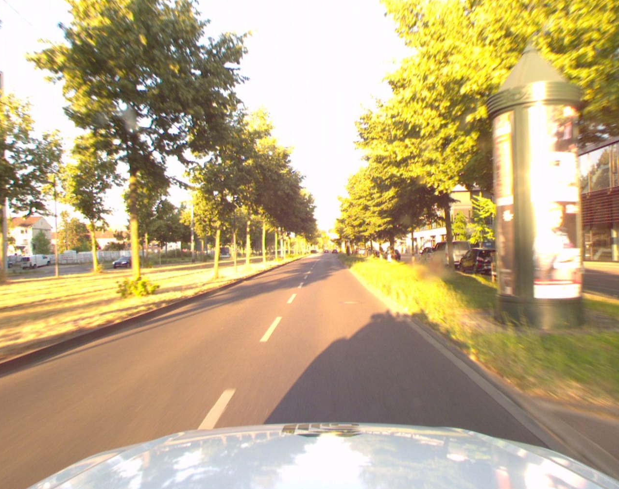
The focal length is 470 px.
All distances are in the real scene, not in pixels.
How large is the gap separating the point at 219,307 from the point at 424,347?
23.8ft

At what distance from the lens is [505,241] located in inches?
350

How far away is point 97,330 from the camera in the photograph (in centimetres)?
869

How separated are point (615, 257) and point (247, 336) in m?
31.6

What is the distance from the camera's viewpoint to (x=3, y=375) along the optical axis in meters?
6.01

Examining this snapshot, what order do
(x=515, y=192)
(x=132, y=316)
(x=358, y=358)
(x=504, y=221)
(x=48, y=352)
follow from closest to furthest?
(x=358, y=358) → (x=48, y=352) → (x=515, y=192) → (x=504, y=221) → (x=132, y=316)

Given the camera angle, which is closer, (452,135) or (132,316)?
(132,316)

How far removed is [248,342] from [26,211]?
24.2 metres

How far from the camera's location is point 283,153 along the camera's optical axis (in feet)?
109

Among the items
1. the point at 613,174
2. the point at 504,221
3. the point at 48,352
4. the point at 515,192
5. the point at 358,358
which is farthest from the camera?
the point at 613,174

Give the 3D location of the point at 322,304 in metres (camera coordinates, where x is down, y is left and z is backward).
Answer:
(1.68, -0.39, -13.43)

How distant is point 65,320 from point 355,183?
36341 mm

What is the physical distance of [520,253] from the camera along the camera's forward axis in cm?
824

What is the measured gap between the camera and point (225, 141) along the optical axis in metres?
15.1

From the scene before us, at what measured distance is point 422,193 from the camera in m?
25.3

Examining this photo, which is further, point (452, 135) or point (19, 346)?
point (452, 135)

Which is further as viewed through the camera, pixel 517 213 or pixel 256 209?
pixel 256 209

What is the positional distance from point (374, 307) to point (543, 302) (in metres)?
4.84

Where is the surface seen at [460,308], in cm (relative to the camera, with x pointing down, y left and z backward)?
(149, -359, -1109)

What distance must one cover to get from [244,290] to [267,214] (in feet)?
92.0

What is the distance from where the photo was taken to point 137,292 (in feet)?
44.9

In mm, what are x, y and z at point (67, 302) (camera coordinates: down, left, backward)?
(1741, 7368, -14446)

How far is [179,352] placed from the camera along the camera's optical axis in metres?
7.21
